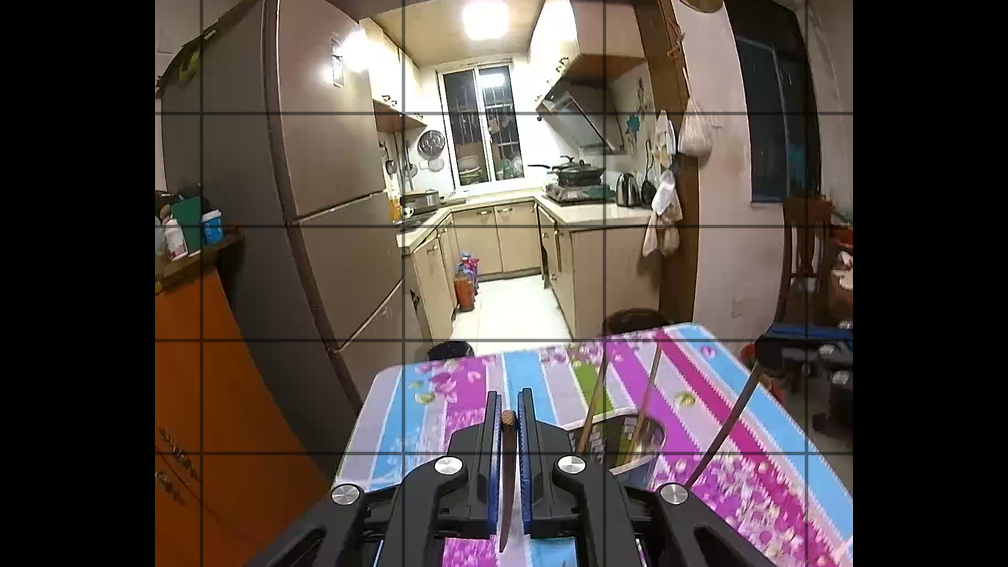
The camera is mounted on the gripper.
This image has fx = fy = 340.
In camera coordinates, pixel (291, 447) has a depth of 78.1cm.
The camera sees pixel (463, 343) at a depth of 174.3cm.
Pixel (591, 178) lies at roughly 218.0cm from the camera.
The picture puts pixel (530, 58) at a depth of 268.4cm.
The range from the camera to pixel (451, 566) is 29.4cm.
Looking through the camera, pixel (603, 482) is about 6.8cm away.
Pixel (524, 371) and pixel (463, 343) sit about 112.1cm from each other.
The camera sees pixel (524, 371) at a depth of 66.1cm.
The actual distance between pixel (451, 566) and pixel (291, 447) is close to 77.8cm.
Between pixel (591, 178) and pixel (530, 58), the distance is 156.1cm.
